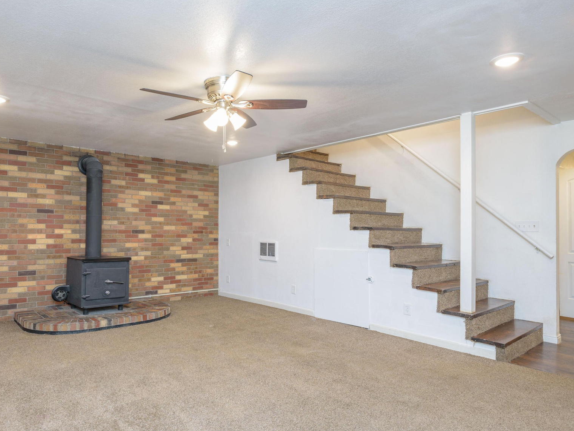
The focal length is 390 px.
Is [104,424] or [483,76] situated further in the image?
[483,76]

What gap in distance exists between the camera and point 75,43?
2.23m

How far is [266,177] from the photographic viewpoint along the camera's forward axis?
5.76 m

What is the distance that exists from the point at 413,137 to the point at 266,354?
342cm

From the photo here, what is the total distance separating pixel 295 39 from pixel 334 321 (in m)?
3.41

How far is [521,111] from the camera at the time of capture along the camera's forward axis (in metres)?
4.37

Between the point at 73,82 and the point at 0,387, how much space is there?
2233 millimetres

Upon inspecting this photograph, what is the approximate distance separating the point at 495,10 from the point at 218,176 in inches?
196

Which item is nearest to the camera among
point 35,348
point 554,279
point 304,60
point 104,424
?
point 104,424

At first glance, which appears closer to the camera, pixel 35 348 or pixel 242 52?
pixel 242 52

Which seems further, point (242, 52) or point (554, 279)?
point (554, 279)

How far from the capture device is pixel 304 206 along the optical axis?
206 inches

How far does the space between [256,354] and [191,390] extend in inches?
35.5

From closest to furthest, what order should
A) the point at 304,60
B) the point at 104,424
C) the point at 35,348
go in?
the point at 104,424
the point at 304,60
the point at 35,348

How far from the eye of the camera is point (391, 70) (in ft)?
9.11

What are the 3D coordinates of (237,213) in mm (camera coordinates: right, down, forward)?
(-805, -32, 6188)

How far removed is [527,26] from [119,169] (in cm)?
480

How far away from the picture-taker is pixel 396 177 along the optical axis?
17.9ft

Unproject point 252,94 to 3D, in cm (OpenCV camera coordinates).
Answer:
(-29, -97, 318)

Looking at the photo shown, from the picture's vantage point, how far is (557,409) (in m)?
2.57

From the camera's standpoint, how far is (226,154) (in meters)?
5.52

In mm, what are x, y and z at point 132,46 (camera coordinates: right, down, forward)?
(-926, -1006, 2293)

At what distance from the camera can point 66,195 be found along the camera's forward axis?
16.0 ft
